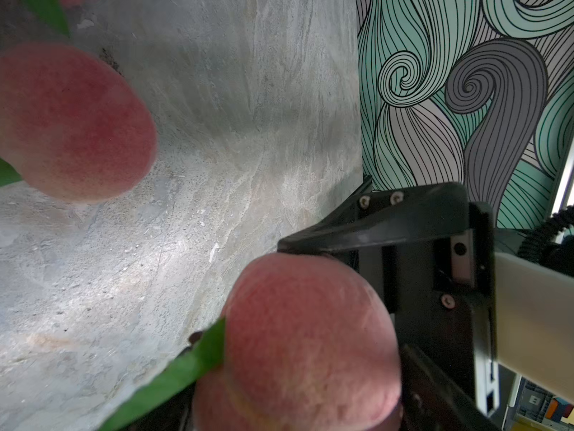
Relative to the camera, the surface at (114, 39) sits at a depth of 19.5cm.
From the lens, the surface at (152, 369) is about 24.1cm away.
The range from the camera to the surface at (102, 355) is 20.7cm.
